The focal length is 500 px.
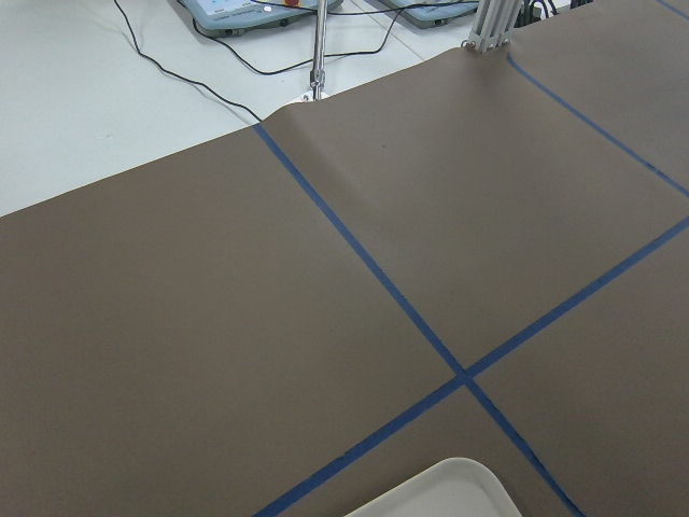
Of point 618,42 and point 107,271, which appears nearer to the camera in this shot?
point 107,271

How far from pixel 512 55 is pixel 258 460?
0.679m

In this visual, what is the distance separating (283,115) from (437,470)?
456mm

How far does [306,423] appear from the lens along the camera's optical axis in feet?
1.392

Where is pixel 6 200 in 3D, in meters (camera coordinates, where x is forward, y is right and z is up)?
(0.671, -0.455, 0.081)

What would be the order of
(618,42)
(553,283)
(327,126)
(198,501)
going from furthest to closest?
1. (618,42)
2. (327,126)
3. (553,283)
4. (198,501)

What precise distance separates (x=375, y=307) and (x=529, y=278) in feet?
0.557

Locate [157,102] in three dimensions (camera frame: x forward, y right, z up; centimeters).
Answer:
(80.9, -30.3, 25.6)

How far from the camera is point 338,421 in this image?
0.427 metres

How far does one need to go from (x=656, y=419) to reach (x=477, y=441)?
6.63 inches

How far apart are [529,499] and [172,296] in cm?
36.2

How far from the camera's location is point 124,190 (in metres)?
0.557

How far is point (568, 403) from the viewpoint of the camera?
0.451 meters

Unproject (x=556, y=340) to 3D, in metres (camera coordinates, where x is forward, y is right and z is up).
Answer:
(0.487, 0.205, -0.077)

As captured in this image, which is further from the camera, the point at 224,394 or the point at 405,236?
the point at 405,236

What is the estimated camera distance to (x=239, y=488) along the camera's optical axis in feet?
1.287

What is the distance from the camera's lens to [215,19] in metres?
0.900

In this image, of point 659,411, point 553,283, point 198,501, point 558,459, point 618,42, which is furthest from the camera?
point 618,42

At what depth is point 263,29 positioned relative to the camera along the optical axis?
94.3cm

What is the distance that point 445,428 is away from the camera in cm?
43.0

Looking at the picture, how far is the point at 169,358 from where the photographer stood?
0.449 m

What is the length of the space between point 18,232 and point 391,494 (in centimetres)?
44.7

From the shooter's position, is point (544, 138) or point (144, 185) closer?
point (144, 185)
